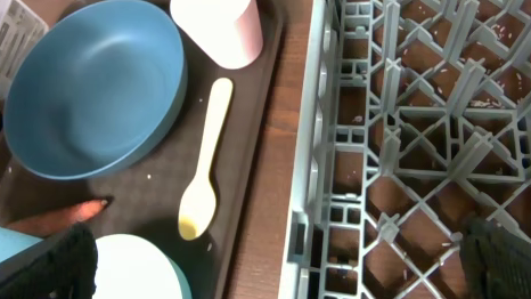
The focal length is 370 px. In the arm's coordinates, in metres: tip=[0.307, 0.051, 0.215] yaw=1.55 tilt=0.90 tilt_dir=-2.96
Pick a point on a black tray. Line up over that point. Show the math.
Black tray: pixel (146, 187)
Going straight down, the gripper lands at: (338, 279)
Gap right in the image ≈ -0.179 m
Gap up in the image ≈ 0.082 m
Image right, in the arm's axes = (cos(yaw), sin(yaw)) = (cos(1.55), sin(1.55)) = (0.021, 1.000)
Image up, in the arm's axes = (-sin(yaw), cos(yaw)) = (-1.000, 0.021)
Move = gap right · image right + gap up · image up = -0.179 · (0.021, 1.000) + 0.082 · (-1.000, 0.021) = (-0.086, -0.177) m
Goal = tip + move = (0.307, 0.051) + (-0.086, -0.177) = (0.221, -0.126) m
Length of the move = √((-0.086)² + (-0.177)²) = 0.197 m
Lined up to begin with (within 0.02 m)? 0.197 ≥ 0.02, so no
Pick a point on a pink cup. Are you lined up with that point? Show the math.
Pink cup: pixel (214, 11)
Going straight down, the gripper lands at: (338, 279)
Gap right in the image ≈ -0.086 m
Gap up in the image ≈ 0.215 m
Image right, in the arm's axes = (cos(yaw), sin(yaw)) = (cos(1.55), sin(1.55)) = (0.021, 1.000)
Image up, in the arm's axes = (-sin(yaw), cos(yaw)) = (-1.000, 0.021)
Move = gap right · image right + gap up · image up = -0.086 · (0.021, 1.000) + 0.215 · (-1.000, 0.021) = (-0.217, -0.081) m
Goal = tip + move = (0.307, 0.051) + (-0.217, -0.081) = (0.090, -0.030) m
Length of the move = √((-0.217)² + (-0.081)²) = 0.232 m
Lined up (within 0.02 m)? 0.232 ≥ 0.02, so no
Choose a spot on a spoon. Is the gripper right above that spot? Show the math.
Spoon: pixel (197, 208)
Going straight down, the gripper lands at: (338, 279)
Gap right in the image ≈ -0.120 m
Gap up in the image ≈ 0.060 m
Image right, in the arm's axes = (cos(yaw), sin(yaw)) = (cos(1.55), sin(1.55)) = (0.021, 1.000)
Image up, in the arm's axes = (-sin(yaw), cos(yaw)) = (-1.000, 0.021)
Move = gap right · image right + gap up · image up = -0.120 · (0.021, 1.000) + 0.060 · (-1.000, 0.021) = (-0.063, -0.119) m
Goal = tip + move = (0.307, 0.051) + (-0.063, -0.119) = (0.244, -0.068) m
Length of the move = √((-0.063)² + (-0.119)²) = 0.135 m
Lined up (within 0.02 m)? 0.135 ≥ 0.02, so no
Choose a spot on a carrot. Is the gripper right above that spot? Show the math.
Carrot: pixel (48, 223)
Going straight down, the gripper lands at: (338, 279)
Gap right in the image ≈ -0.264 m
Gap up in the image ≈ 0.049 m
Image right, in the arm's axes = (cos(yaw), sin(yaw)) = (cos(1.55), sin(1.55)) = (0.021, 1.000)
Image up, in the arm's axes = (-sin(yaw), cos(yaw)) = (-1.000, 0.021)
Move = gap right · image right + gap up · image up = -0.264 · (0.021, 1.000) + 0.049 · (-1.000, 0.021) = (-0.055, -0.263) m
Goal = tip + move = (0.307, 0.051) + (-0.055, -0.263) = (0.252, -0.212) m
Length of the move = √((-0.055)² + (-0.263)²) = 0.269 m
Lined up (within 0.02 m)? 0.269 ≥ 0.02, so no
